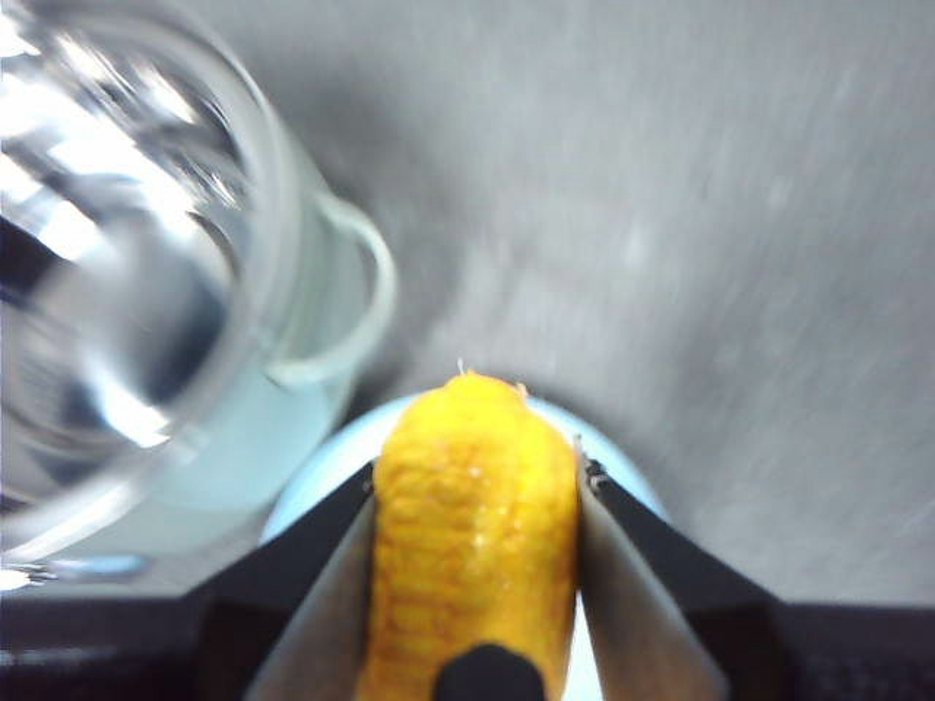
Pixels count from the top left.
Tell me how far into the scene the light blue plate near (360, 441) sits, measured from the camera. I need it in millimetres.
320 millimetres from the camera.
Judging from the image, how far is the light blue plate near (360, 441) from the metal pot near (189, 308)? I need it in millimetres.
Just about 108 millimetres.
